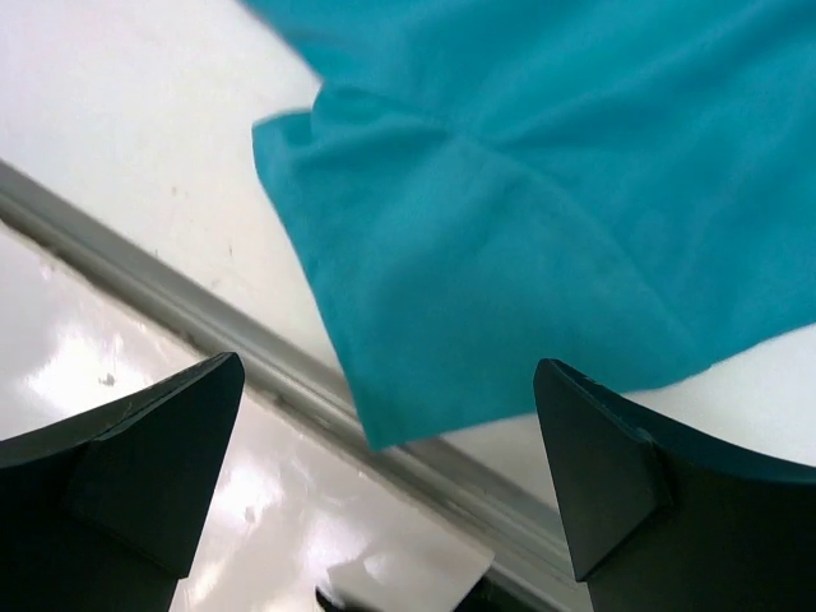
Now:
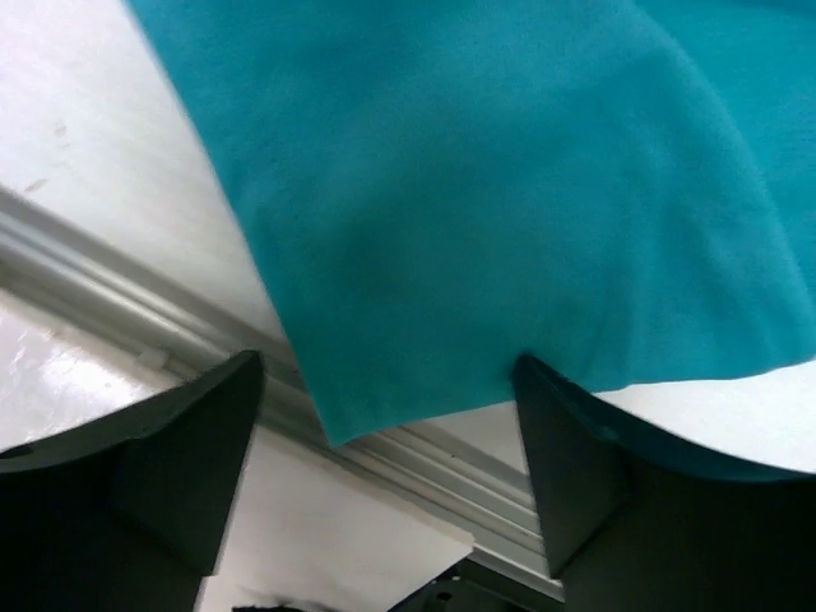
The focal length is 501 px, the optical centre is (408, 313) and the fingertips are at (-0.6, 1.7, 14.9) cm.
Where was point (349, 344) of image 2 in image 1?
[383, 374]
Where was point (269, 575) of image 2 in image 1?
[336, 573]
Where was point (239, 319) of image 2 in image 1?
[319, 362]
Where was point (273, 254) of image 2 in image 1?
[332, 314]
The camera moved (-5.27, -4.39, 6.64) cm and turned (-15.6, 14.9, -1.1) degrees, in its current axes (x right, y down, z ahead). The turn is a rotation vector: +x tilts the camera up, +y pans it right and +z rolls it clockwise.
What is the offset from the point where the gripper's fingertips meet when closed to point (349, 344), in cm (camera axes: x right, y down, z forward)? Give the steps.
Match in image 1: (383, 374)
Lens distortion: small
With the camera's turn undone = (383, 374) rotated by (15.6, -14.9, 1.1) degrees = (246, 234)
Parallax in y = 234 - 344 = -110 px
Pixels from centre = 234 - 313 = -79 px
Depth = (focal length * move down - pixels from centre * move ahead) / parallax = (501 * (-4.39) - (-79) * 6.64) / (-110) = (-2199.39 - (-524.56)) / (-110) = -1674.83 / (-110) = 15.2 cm
Right of the camera = (x - centre x) * depth / focal length = (349 - 408) * 15.2 / 501 = -1.8 cm
Down from the camera = (y - centre y) * depth / focal length = (344 - 313) * 15.2 / 501 = 0.9 cm
From the fingertips = (right, down, depth) - fingertips = (-1.8, 0.9, 15.2) - (-0.6, 1.7, 14.9) = (-1.2, -0.8, 0.3) cm
Would the fingertips close on that exact spot? maybe
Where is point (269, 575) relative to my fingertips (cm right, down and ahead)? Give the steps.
Match in image 1: (336, 573)
Lens distortion: small
With the camera's turn undone = (336, 573) rotated by (15.6, -14.9, 1.1) degrees = (205, 427)
Parallax in y = 427 - 575 = -148 px
Pixels from centre = 427 - 313 = 114 px
Depth = (focal length * move down - pixels from centre * move ahead) / parallax = (501 * (-4.39) - 114 * 6.64) / (-148) = (-2199.39 - 756.96) / (-148) = -2956.35 / (-148) = 20.0 cm
Right of the camera = (x - centre x) * depth / focal length = (269 - 408) * 20.0 / 501 = -5.5 cm
Down from the camera = (y - centre y) * depth / focal length = (575 - 313) * 20.0 / 501 = 10.5 cm
From the fingertips = (right, down, depth) - fingertips = (-5.5, 10.5, 20.0) - (-0.6, 1.7, 14.9) = (-4.9, 8.8, 5.1) cm
Would the fingertips close on that exact spot? no
